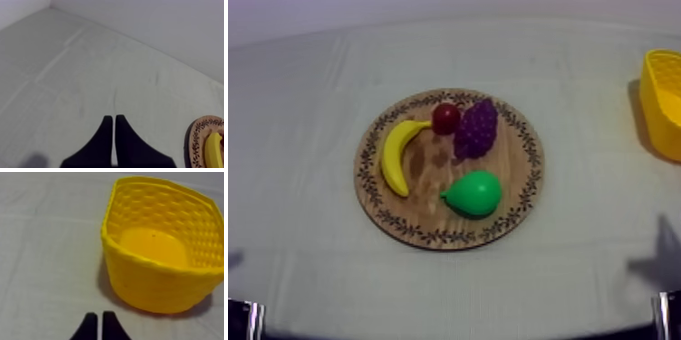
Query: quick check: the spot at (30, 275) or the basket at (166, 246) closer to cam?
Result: the spot at (30, 275)
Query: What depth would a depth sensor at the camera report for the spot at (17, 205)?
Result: about 453 mm
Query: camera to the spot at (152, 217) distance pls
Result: about 440 mm
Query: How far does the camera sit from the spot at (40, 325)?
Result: about 276 mm
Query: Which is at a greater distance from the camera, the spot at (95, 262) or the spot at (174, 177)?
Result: the spot at (174, 177)
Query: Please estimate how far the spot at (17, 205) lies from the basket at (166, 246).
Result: about 305 mm
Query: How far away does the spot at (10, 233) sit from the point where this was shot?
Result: about 389 mm
